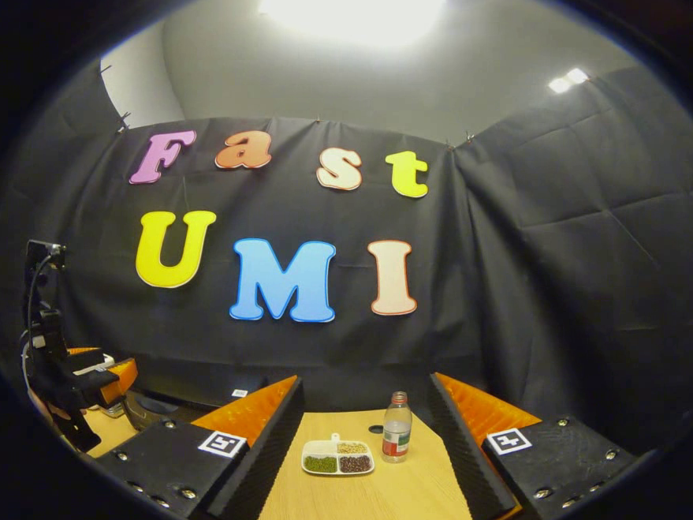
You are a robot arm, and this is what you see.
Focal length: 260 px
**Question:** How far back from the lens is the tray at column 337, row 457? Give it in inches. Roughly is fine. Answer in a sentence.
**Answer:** The tray at column 337, row 457 is at a depth of 15 inches.

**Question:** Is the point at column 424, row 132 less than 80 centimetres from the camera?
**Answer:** nope

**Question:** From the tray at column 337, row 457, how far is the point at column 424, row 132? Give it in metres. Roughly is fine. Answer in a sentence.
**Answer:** The tray at column 337, row 457 and the point at column 424, row 132 sit about 1.60 metres from each other.

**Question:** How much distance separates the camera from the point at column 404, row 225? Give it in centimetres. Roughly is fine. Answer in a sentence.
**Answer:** From the viewpoint of this photo, the point at column 404, row 225 is 91 centimetres away.

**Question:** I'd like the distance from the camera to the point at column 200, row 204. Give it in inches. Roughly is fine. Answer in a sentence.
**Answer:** The distance from the camera to the point at column 200, row 204 is 31 inches.

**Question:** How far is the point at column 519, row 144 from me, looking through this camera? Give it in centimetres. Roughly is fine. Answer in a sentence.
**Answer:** From the viewpoint of this photo, the point at column 519, row 144 is 76 centimetres away.

